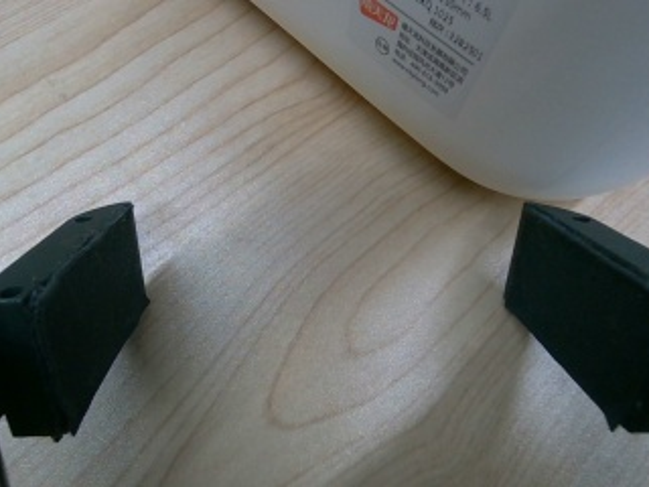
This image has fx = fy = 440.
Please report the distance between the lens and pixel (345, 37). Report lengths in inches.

4.1 in.

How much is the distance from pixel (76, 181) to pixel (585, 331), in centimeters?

12.3 cm.

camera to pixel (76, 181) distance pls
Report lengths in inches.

4.6 in.

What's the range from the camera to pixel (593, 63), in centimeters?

7.2 cm.

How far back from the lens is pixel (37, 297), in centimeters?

5.9 cm.

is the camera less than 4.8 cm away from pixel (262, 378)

No.

